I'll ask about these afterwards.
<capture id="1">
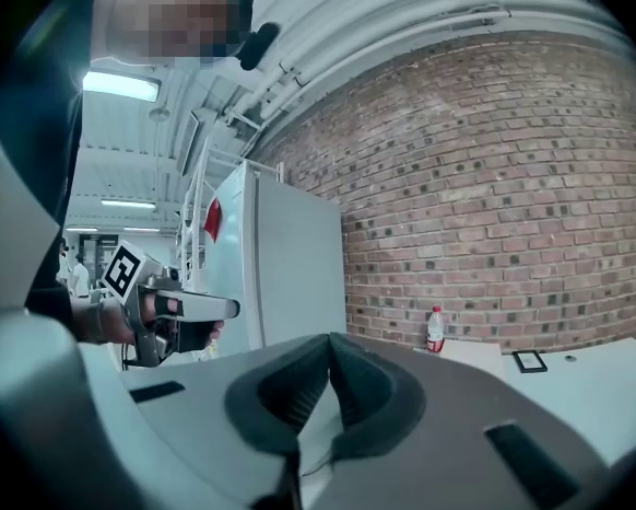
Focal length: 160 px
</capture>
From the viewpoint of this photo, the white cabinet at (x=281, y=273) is fifty-seven centimetres away.
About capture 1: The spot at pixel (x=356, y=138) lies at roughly eighty-seven centimetres from the camera.
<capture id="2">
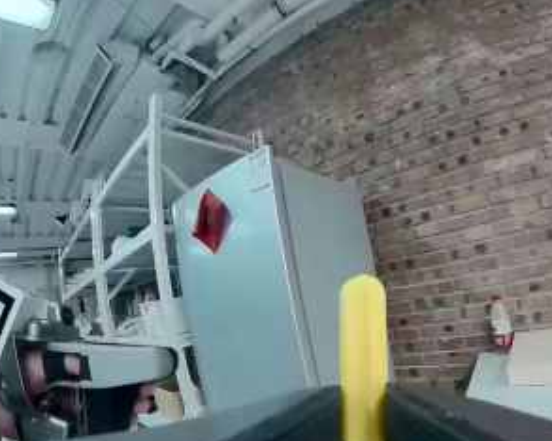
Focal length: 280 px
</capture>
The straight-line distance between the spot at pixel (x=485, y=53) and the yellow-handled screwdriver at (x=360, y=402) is one hundred thirty-three centimetres.
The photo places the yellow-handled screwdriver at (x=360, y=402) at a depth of ten centimetres.
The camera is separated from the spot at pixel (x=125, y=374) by twenty-one centimetres.
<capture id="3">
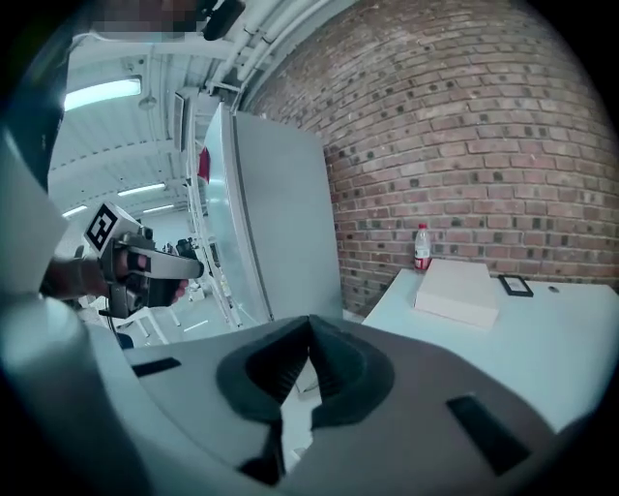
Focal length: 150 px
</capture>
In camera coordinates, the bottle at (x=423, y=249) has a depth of fifty-two centimetres.
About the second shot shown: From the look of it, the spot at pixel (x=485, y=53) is eighty-six centimetres from the camera.
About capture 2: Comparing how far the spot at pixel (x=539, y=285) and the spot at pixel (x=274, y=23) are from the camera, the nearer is the spot at pixel (x=539, y=285).
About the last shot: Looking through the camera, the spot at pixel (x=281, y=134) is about fifty-four centimetres away.
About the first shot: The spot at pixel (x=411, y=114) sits sixty-three centimetres from the camera.
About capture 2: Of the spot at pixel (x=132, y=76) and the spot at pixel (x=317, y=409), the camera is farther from the spot at pixel (x=132, y=76).
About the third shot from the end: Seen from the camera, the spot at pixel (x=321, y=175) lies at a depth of one hundred five centimetres.
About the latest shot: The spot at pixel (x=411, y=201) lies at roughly fifty-seven centimetres from the camera.
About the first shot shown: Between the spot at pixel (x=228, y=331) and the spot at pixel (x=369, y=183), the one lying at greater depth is the spot at pixel (x=369, y=183).
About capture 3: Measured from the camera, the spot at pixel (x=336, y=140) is seventy-three centimetres away.
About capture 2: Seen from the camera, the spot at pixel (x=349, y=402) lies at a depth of ten centimetres.
